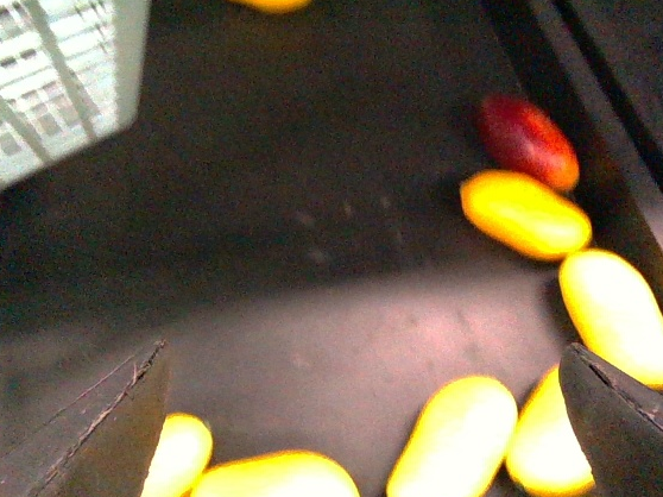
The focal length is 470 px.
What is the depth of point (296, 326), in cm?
43.2
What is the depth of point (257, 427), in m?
0.389
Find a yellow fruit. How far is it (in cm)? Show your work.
Position in the image: (453, 454)
Endpoints: (413, 431), (495, 471)
Size in the image = √((495 − 413)² + (471 − 431)²) = 91 px
Actual size ≈ 6.5 cm
Distance = focal length × actual size / size in the image = 470 × 6.5 / 91 = 33.6 cm
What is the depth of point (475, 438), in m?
0.347
